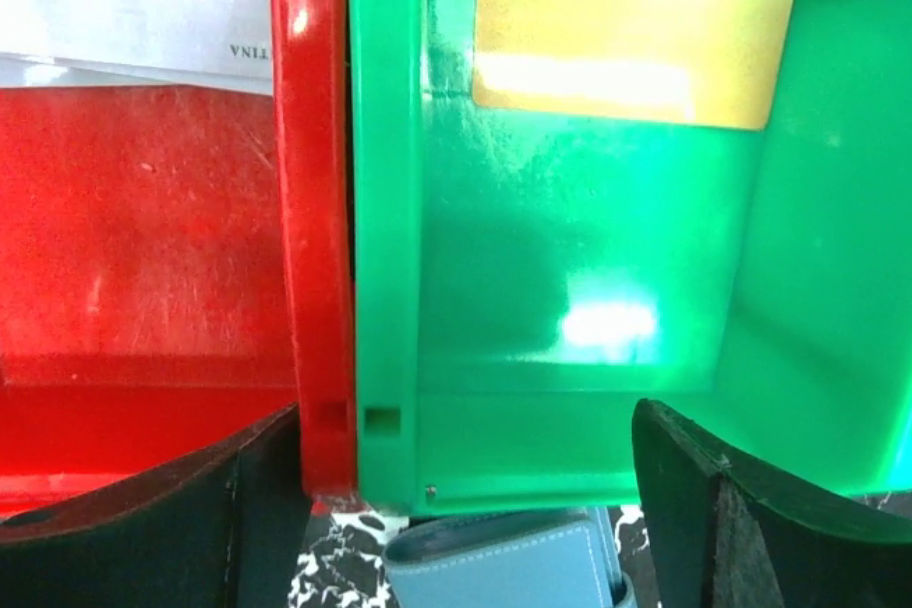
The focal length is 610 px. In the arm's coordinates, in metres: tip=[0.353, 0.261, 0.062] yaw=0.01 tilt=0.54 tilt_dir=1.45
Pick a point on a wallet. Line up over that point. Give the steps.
Wallet: pixel (512, 589)
Where the gripper would land: (469, 350)
Offset right in the image ≈ 0.012 m
Offset up in the image ≈ -0.079 m
Image right, in the arm's axes = (cos(yaw), sin(yaw)) = (cos(0.01), sin(0.01)) = (1.000, 0.010)
Image up, in the arm's axes = (-sin(yaw), cos(yaw)) = (-0.010, 1.000)
Move = offset right * image right + offset up * image up = 0.012 * (1.000, 0.010) + (-0.079) * (-0.010, 1.000) = (0.013, -0.079) m
New position = tip + move = (0.353, 0.261) + (0.013, -0.079) = (0.366, 0.182) m
Distance to move = sqrt(0.013^2 + (-0.079)^2) = 0.080 m
Already lined up (within 0.02 m)? 0.080 >= 0.02, so no
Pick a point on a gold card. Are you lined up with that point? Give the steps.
Gold card: pixel (668, 62)
Where the gripper would land: (469, 350)
Offset right in the image ≈ 0.057 m
Offset up in the image ≈ 0.084 m
Image right, in the arm's axes = (cos(yaw), sin(yaw)) = (cos(0.01), sin(0.01)) = (1.000, 0.010)
Image up, in the arm's axes = (-sin(yaw), cos(yaw)) = (-0.010, 1.000)
Move = offset right * image right + offset up * image up = 0.057 * (1.000, 0.010) + 0.084 * (-0.010, 1.000) = (0.056, 0.085) m
New position = tip + move = (0.353, 0.261) + (0.056, 0.085) = (0.409, 0.346) m
Distance to move = sqrt(0.056^2 + 0.085^2) = 0.102 m
Lined up (within 0.02 m)? 0.102 >= 0.02, so no
